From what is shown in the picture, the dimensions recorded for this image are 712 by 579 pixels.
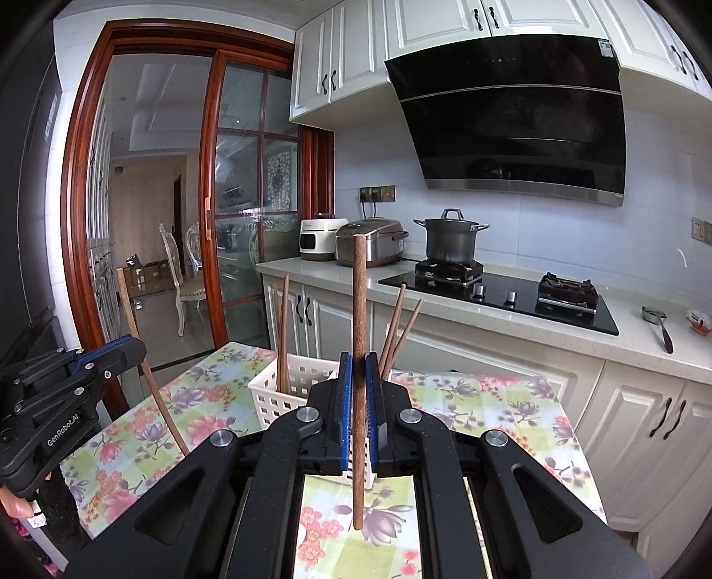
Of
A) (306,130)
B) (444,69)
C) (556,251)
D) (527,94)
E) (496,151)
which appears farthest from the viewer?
(306,130)

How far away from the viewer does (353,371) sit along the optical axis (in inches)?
4.87

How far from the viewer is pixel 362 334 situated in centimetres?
12.9

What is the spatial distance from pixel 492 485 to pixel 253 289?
1.713m

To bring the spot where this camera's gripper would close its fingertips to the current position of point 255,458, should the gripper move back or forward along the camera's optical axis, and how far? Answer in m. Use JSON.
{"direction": "back", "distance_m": 0.062}

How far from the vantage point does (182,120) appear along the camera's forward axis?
3.040 meters

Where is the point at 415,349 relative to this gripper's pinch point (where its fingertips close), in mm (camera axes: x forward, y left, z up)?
(722, -182, -138)

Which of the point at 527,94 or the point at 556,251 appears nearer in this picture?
the point at 527,94

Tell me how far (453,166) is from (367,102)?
540mm

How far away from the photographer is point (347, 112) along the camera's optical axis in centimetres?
127.0

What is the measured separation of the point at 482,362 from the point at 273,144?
1.624m

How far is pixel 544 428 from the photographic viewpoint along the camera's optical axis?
0.358 m

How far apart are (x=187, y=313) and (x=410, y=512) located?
11.647ft

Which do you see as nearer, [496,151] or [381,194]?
[496,151]

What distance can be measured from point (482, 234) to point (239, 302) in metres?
1.392

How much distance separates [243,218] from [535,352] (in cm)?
154.1

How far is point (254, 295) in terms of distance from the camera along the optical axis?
1.635m

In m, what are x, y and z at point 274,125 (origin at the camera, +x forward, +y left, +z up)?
(1.438, 0.522, 1.060)

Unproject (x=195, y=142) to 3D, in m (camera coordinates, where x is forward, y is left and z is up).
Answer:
(3.717, 2.903, 2.714)

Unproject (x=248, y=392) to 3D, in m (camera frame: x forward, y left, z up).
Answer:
(0.495, 0.219, -0.195)

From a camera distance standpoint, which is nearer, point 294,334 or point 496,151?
point 496,151

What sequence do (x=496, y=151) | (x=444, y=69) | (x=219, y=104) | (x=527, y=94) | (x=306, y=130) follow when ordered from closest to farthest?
(x=527, y=94), (x=444, y=69), (x=496, y=151), (x=219, y=104), (x=306, y=130)

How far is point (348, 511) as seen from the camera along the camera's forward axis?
0.258 m

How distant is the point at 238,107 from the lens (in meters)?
1.230

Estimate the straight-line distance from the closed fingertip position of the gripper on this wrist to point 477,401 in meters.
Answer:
0.438

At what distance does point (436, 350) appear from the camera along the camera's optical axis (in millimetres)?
796

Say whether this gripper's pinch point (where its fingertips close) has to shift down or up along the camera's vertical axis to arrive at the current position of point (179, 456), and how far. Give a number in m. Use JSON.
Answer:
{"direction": "down", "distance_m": 0.215}
